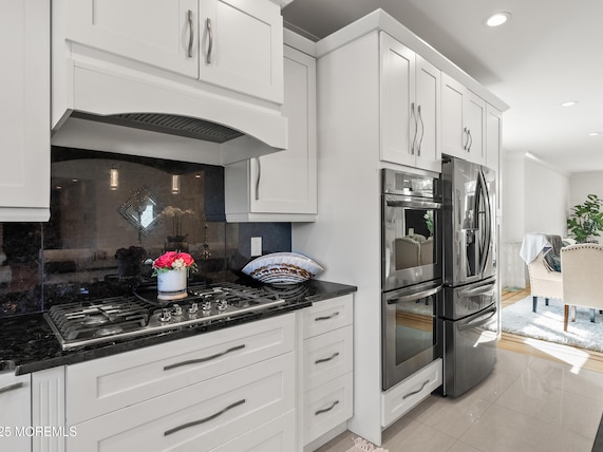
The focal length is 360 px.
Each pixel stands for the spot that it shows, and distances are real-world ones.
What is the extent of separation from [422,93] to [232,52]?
4.31 ft

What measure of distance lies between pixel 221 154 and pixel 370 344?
141 centimetres

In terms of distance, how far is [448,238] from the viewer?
8.13ft

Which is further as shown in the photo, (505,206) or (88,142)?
(505,206)

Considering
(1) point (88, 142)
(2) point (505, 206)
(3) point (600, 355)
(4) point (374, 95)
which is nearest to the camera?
(1) point (88, 142)

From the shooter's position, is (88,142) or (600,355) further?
(600,355)

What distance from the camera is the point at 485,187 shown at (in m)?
2.82

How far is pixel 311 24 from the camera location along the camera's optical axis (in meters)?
2.49

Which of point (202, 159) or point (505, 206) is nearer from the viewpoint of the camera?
point (202, 159)

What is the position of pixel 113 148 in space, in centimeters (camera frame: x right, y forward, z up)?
(-92, 180, 38)

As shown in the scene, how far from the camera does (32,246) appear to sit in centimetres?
159

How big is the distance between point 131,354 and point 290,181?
4.18ft

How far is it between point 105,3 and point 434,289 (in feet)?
7.52

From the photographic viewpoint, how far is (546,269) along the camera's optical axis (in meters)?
4.63

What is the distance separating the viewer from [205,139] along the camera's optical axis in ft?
6.84

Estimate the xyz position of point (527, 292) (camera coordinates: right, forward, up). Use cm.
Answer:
(390, 616, -114)

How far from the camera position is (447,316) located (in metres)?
2.50

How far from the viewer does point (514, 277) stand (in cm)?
639

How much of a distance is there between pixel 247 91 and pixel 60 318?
1189mm

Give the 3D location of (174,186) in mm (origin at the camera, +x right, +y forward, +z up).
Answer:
(-694, 2010, 217)

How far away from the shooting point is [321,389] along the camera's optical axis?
195 centimetres

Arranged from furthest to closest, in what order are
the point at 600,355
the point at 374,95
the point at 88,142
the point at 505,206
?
the point at 505,206 > the point at 600,355 > the point at 374,95 > the point at 88,142

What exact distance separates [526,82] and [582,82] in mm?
529
